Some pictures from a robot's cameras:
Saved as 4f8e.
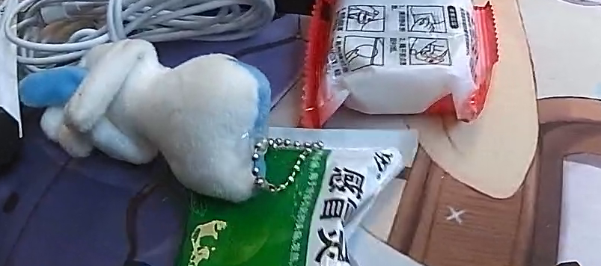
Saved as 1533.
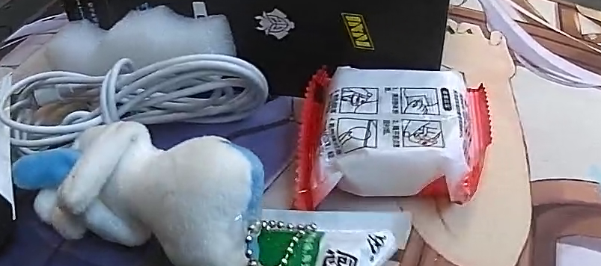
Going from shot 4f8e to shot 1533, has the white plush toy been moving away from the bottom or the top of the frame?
the top
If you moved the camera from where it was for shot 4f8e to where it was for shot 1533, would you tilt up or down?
up
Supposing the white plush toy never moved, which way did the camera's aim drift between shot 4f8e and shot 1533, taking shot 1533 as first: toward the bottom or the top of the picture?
the bottom
